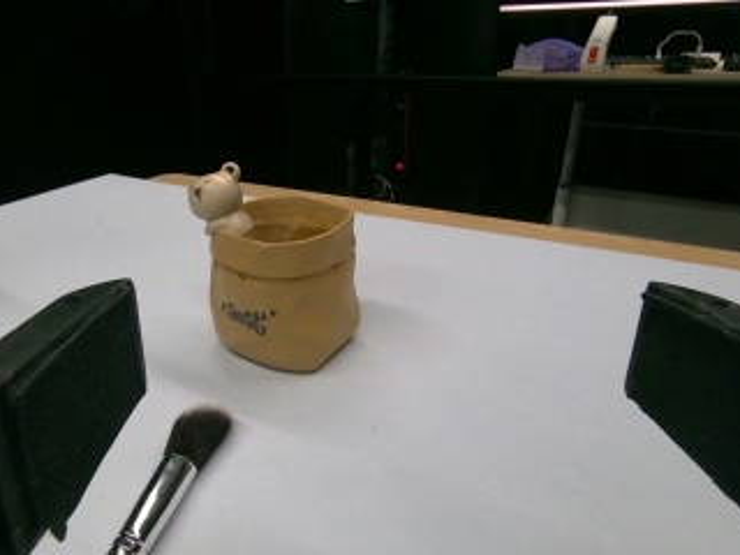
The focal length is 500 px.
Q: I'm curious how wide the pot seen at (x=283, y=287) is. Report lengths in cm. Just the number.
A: 7.5
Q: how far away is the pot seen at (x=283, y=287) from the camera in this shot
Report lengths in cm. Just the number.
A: 24.5
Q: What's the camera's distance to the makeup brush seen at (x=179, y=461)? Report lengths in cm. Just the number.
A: 20.3
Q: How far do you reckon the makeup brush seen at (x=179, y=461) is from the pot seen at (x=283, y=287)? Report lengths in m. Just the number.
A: 0.089
